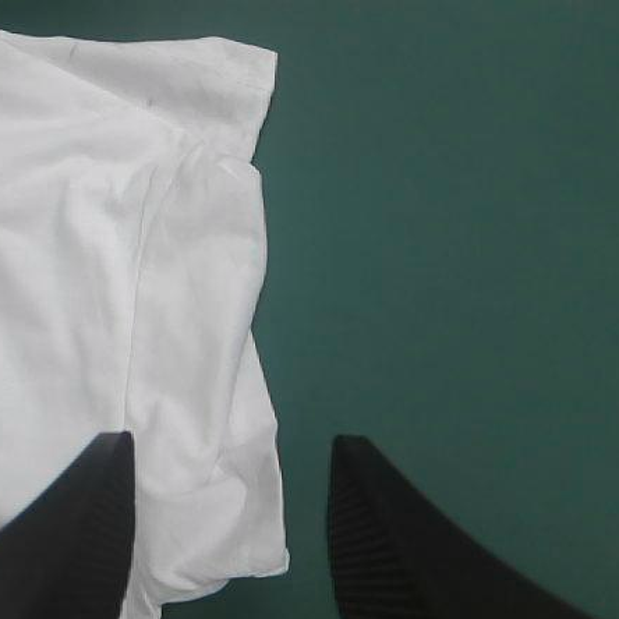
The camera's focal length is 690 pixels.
> Can you see if the T-shirt at pixel column 23, row 257 is left of the fingertips? (yes/no)
Yes.
> tcp to the T-shirt at pixel column 23, row 257 along the approach axis, how far
Reply in plain English.
The T-shirt at pixel column 23, row 257: 24.7 cm.
